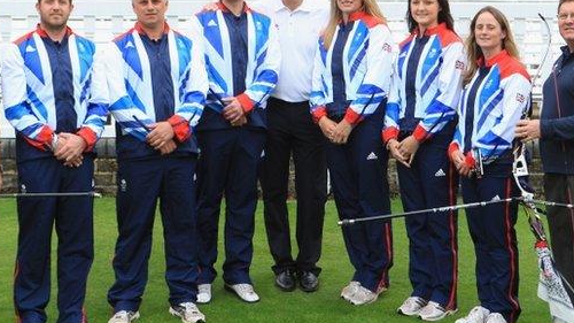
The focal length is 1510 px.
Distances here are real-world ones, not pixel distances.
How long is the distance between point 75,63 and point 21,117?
0.42 meters

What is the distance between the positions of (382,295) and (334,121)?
109 centimetres

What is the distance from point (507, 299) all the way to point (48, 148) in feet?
8.42

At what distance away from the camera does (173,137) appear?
26.7 feet

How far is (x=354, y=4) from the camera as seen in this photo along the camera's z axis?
344 inches

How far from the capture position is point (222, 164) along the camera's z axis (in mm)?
8700

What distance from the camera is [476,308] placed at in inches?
325

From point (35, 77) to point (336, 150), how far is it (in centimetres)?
189

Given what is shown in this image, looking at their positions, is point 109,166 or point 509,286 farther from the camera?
point 109,166

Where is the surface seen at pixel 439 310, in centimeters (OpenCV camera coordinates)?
(85, 84, 845)

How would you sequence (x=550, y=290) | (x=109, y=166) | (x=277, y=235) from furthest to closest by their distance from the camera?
(x=109, y=166) > (x=277, y=235) > (x=550, y=290)

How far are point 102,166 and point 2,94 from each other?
13.9ft

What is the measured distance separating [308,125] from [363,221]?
66cm

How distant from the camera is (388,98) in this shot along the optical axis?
340 inches

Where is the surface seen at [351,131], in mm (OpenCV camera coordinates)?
(375, -172, 8699)

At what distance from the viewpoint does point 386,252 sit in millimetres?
8878

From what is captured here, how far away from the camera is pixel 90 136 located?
793cm

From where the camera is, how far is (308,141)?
8993mm

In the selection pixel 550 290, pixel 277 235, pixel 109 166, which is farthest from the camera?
pixel 109 166

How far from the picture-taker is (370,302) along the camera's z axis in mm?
8801

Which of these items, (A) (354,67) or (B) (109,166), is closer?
(A) (354,67)

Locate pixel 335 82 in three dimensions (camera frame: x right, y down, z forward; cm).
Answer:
(28, -46, 873)

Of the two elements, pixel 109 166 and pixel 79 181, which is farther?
pixel 109 166
